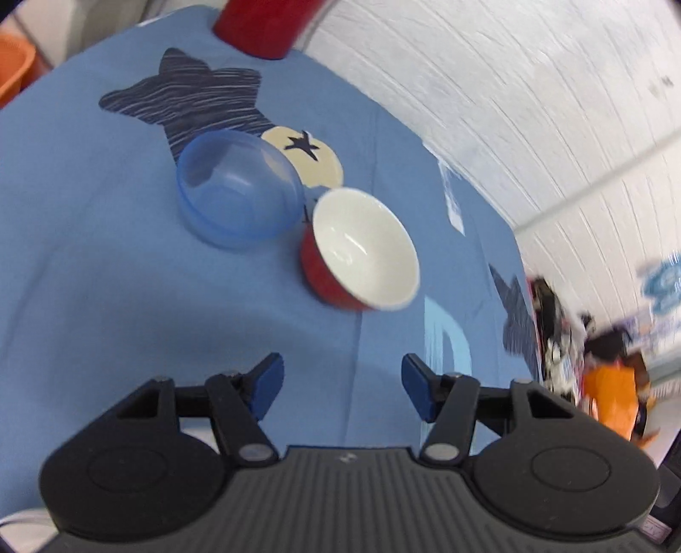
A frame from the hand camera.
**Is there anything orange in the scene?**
Yes, there is.

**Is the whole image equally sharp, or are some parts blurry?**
Some parts are blurry, especially the background.

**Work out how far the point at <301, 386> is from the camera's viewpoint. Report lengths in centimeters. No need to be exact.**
23

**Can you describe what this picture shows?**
A black two-fingered gripper reaches over a blue cloth with star patterns, where a translucent blue bowl sits beside a tilted bowl or cup that is red outside and white inside.

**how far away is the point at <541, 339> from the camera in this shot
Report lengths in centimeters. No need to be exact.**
79

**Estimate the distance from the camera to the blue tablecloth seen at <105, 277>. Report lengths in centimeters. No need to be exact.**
16

